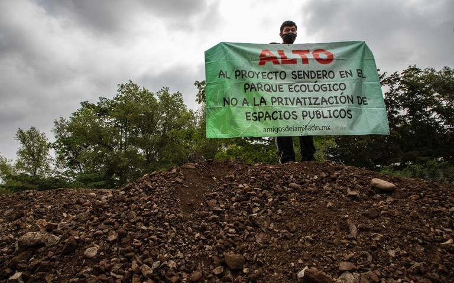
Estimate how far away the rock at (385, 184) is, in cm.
318.0
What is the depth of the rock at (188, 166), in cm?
400.8
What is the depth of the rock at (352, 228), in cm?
257.4
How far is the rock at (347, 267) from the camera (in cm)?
216.8
